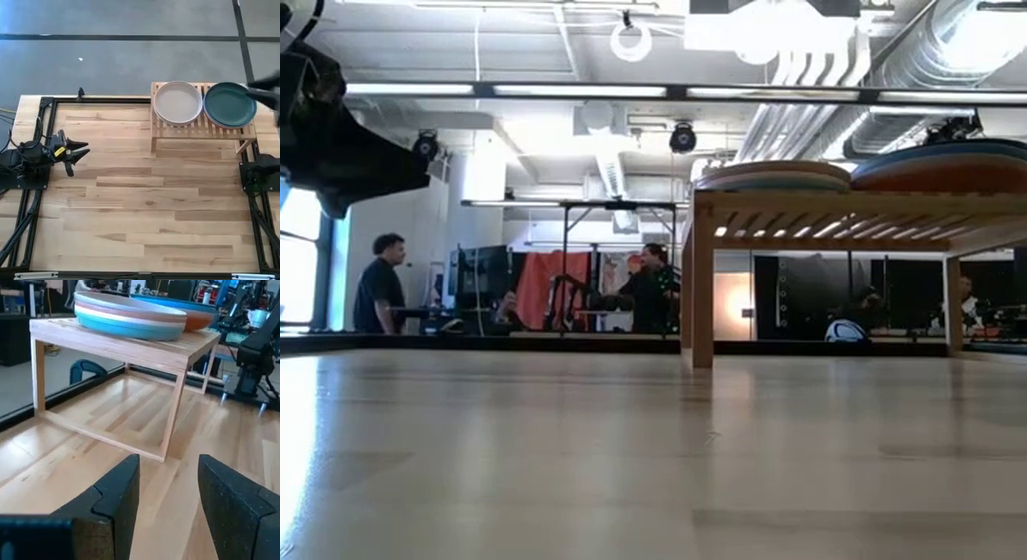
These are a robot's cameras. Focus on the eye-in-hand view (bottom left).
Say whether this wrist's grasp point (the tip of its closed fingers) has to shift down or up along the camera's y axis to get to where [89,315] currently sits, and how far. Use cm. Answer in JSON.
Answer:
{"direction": "up", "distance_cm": 16.8}

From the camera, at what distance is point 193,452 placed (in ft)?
1.414

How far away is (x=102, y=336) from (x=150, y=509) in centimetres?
23.9

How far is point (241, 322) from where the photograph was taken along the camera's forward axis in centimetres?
220.8

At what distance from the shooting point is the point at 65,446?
0.397 metres

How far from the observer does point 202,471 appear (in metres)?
0.099

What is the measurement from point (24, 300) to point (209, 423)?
389.7 centimetres

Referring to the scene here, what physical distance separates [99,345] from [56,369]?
10.571 feet

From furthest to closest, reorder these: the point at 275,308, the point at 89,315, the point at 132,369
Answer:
the point at 132,369 → the point at 275,308 → the point at 89,315

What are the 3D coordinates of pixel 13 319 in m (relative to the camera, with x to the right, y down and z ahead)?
(-1.479, -1.180, 2.994)

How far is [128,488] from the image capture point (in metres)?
0.074

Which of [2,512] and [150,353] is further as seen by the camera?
[150,353]

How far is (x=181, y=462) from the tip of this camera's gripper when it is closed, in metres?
0.302

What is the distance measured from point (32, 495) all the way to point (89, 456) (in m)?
0.104

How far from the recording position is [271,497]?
6.7cm

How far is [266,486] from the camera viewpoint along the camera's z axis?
374mm

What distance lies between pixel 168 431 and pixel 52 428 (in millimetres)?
203

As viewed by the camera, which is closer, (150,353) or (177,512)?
(177,512)

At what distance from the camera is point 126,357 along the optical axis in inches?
13.80

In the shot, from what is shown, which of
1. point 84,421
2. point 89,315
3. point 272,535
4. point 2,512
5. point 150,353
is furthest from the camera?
point 84,421

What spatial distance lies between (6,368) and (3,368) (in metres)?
0.033

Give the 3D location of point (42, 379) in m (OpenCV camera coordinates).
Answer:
(-0.169, -0.071, 0.443)

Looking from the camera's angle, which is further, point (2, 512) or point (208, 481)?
point (2, 512)

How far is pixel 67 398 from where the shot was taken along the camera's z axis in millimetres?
554

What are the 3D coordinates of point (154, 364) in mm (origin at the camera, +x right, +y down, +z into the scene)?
(19, -74, 338)

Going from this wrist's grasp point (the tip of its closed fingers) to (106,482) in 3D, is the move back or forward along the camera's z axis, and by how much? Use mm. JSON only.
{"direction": "back", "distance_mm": 33}

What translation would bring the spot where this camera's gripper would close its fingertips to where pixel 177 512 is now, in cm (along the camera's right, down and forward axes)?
(3.2, 9.4, 19.7)
